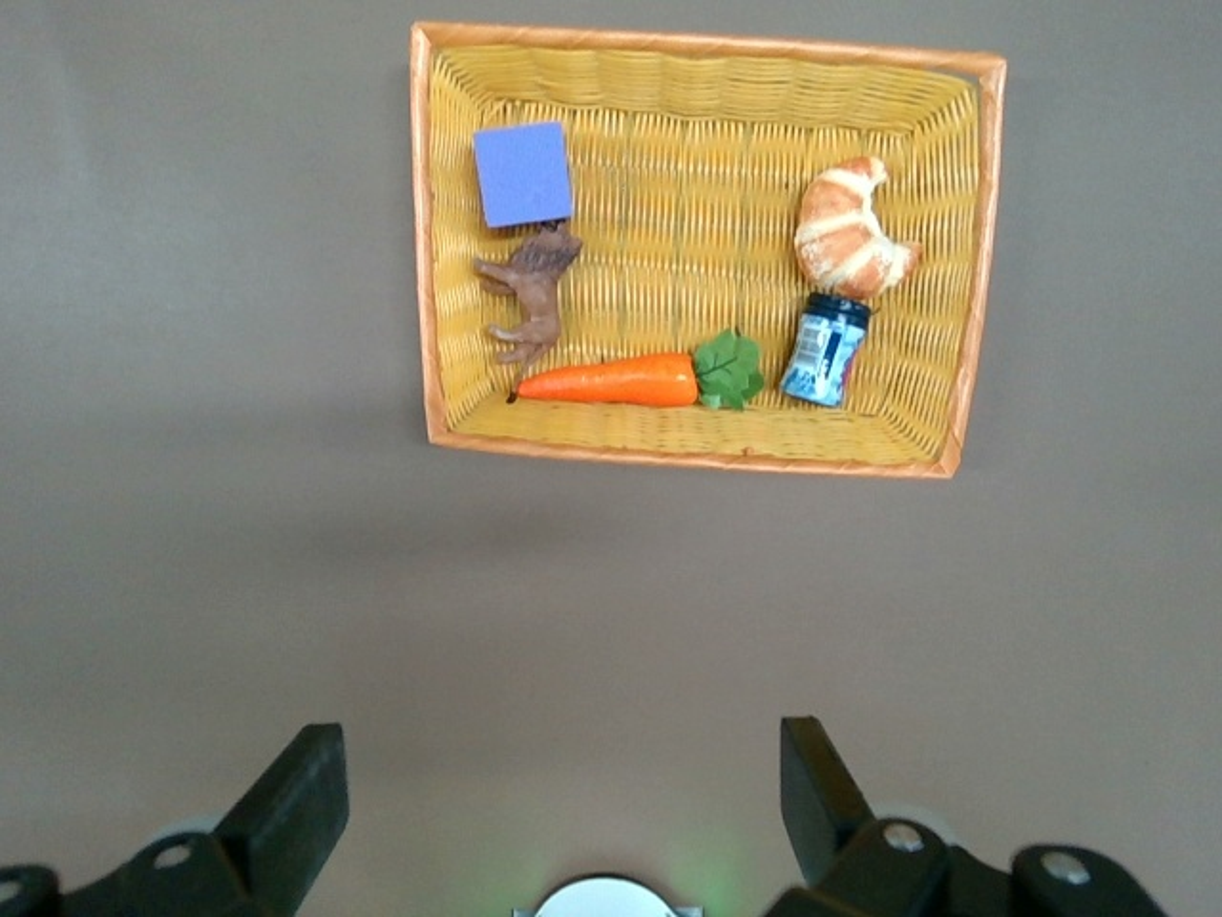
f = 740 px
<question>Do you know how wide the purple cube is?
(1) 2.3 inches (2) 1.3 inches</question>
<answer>1</answer>
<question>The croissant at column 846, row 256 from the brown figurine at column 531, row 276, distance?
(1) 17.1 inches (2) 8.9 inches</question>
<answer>2</answer>
